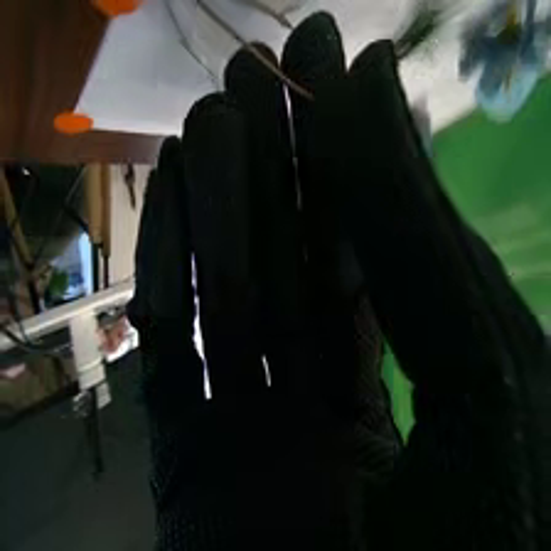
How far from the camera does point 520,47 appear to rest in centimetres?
15.0

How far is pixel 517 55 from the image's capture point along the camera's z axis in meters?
0.151

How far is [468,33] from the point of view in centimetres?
16.2
